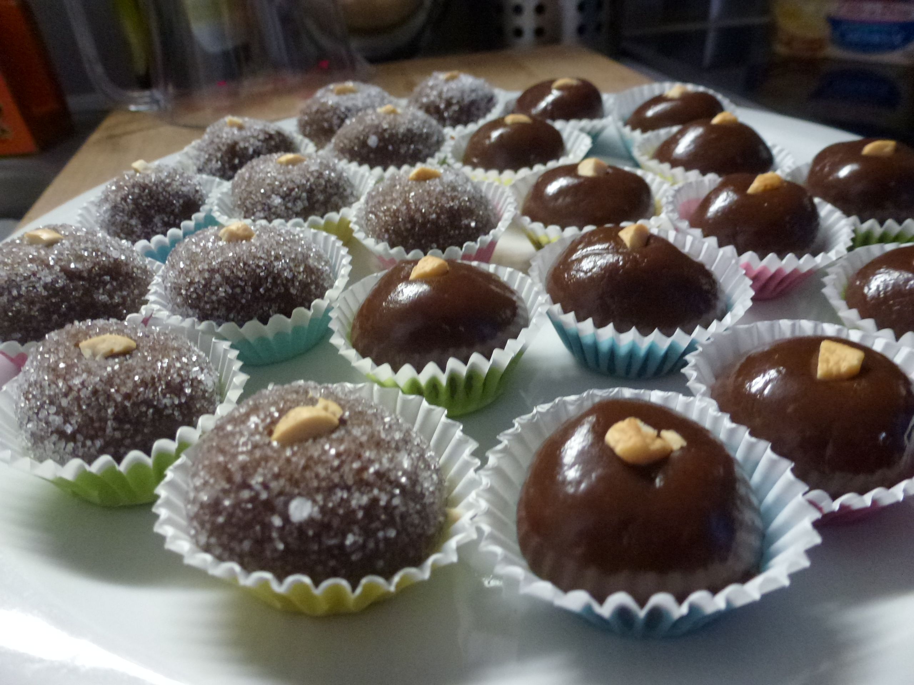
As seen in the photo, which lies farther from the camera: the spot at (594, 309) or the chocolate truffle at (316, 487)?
Given the spot at (594, 309) and the chocolate truffle at (316, 487), the farther one from the lens is the spot at (594, 309).
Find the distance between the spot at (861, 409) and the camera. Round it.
Along the camera's viewing axis, the spot at (861, 409) is 13 cm out.
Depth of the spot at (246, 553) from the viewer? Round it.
In this image, the depth of the spot at (246, 553) is roughly 12 cm.
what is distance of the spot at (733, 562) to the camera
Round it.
The z-distance from the camera to the spot at (733, 562) is 12 cm.
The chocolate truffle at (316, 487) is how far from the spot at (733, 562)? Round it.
Going straight from the spot at (733, 562) to the chocolate truffle at (316, 487) covers 5 cm.
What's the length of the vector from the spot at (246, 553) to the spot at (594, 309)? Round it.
distance from the spot at (246, 553) to the spot at (594, 309) is roughly 7 cm
